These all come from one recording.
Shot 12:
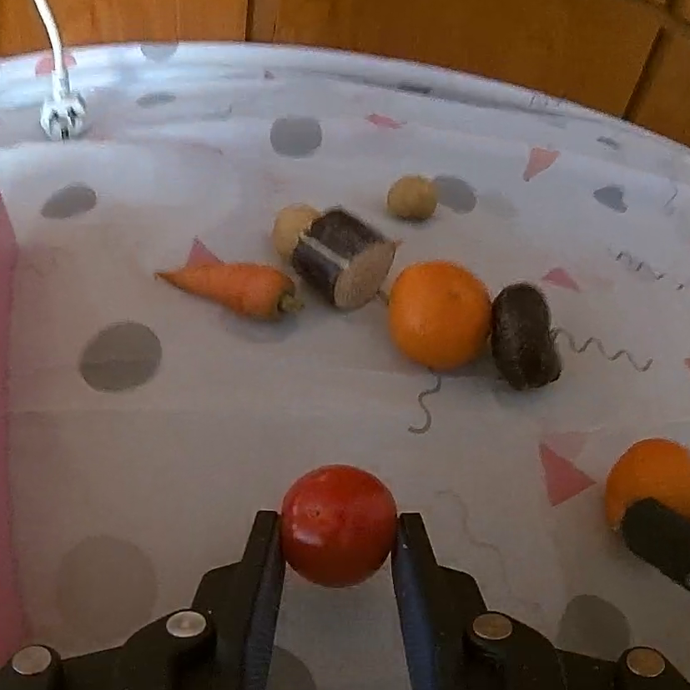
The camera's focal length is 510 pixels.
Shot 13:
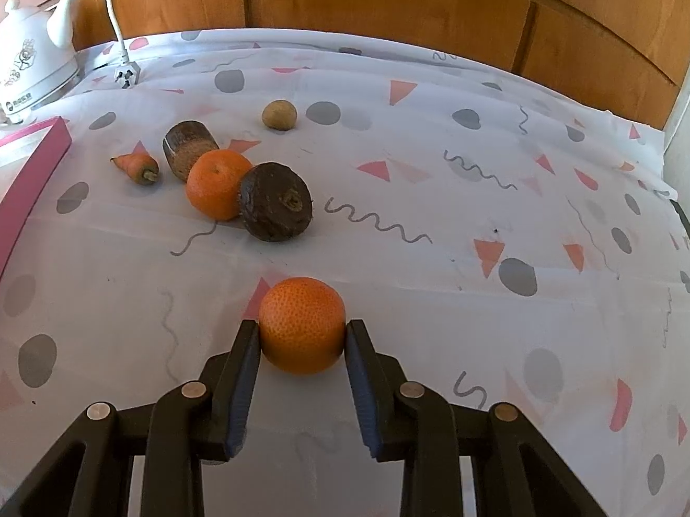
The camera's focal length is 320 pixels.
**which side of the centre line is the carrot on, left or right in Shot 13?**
left

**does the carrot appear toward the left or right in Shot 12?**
left

